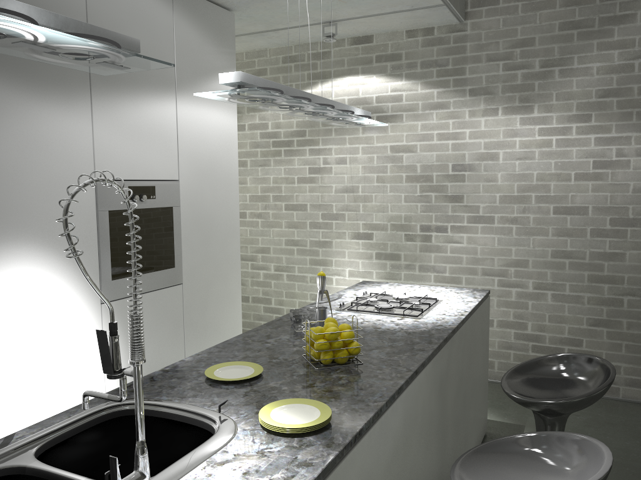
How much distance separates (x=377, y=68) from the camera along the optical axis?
4.89 m

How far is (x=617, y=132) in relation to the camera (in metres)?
4.13

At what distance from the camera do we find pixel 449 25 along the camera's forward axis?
459 cm

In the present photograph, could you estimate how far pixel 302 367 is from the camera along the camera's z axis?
2.15 m

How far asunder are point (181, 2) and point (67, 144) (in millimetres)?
1366

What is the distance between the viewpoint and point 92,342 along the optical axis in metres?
3.10

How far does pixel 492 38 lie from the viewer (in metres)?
4.45

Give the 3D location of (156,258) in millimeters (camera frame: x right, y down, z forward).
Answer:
(-1042, 118, 3534)

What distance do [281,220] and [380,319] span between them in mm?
2724

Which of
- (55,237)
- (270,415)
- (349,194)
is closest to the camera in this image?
(270,415)

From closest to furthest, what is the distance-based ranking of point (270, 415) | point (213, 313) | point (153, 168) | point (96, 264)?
point (270, 415)
point (96, 264)
point (153, 168)
point (213, 313)

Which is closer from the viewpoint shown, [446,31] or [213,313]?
[213,313]

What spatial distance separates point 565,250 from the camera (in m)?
4.37

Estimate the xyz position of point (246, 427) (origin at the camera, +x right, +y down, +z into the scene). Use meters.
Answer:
(-0.22, 0.55, 1.62)

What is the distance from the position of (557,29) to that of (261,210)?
304 cm

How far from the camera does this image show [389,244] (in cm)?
500

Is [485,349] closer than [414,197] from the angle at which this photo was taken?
Yes

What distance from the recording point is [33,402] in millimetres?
2780

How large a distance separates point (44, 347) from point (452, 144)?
3.41m

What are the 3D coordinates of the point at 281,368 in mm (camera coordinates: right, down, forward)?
(-151, 496, 2141)

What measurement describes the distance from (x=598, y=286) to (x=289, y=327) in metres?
2.77

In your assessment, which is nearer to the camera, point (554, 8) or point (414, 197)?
point (554, 8)

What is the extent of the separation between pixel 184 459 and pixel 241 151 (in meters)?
4.43
